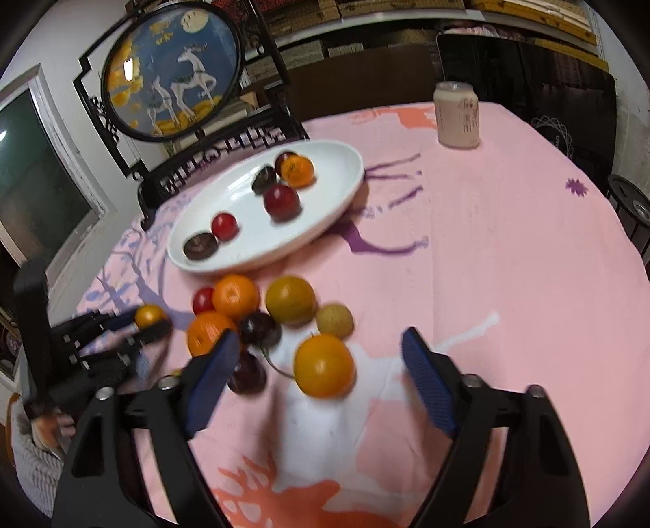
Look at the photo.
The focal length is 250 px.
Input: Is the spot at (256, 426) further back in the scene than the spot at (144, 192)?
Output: nope
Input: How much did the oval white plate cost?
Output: I can't tell the plate's price from a photo.
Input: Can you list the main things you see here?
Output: I see a pink-covered table, a white plate, assorted small fruits, a drink can, a round decorated panel in a black frame, and black gripper fingers.
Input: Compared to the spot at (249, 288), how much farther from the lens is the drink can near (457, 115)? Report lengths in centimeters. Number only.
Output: 5.2
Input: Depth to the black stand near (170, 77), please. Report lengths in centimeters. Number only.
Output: 30.4
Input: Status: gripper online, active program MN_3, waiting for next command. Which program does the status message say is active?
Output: The active program is MN_3.
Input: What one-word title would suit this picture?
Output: Fruits
